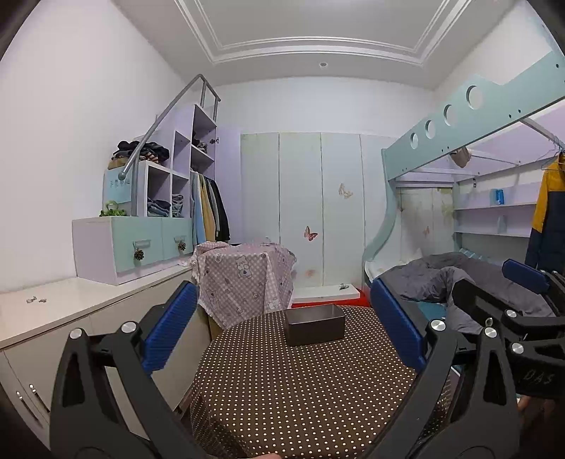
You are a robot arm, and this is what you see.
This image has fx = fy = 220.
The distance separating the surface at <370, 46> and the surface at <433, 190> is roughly 5 feet.
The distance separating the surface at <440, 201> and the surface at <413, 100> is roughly 4 feet.
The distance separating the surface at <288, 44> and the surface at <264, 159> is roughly 4 feet.
